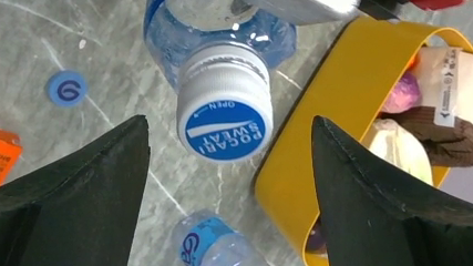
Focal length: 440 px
> To help someone find the blue-topped cap near (x=67, y=87), should I tell them to look left of the bottle near (x=217, y=253) in the image? Return JSON.
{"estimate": "yes"}
> Sweeping upward from the bottom border of the picture, would the bottle near (x=217, y=253) be reached before the blue-topped cap near (x=67, y=87)? Return JSON.
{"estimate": "yes"}
> Which direction of camera yaw, right or left, would take the blue-topped cap near (x=67, y=87) farther from the middle of the image? Return JSON.
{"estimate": "right"}
